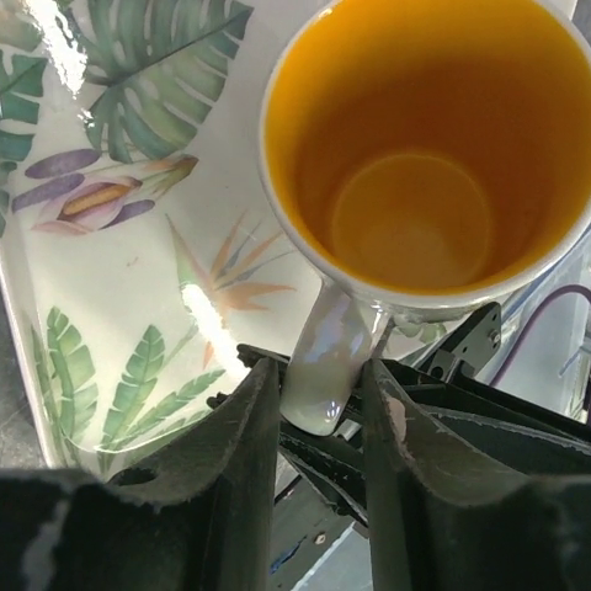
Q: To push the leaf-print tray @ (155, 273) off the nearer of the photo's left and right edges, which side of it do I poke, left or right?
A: right
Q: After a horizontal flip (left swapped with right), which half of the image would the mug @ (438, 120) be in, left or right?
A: left
